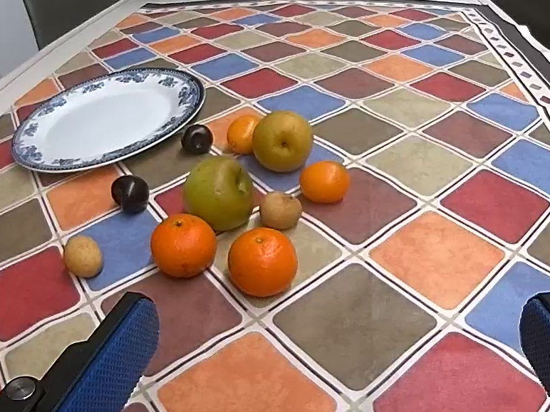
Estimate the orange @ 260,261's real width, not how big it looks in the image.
1.6 in

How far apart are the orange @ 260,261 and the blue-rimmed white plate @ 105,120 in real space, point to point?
11.5 in

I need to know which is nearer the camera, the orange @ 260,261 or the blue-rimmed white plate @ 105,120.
The orange

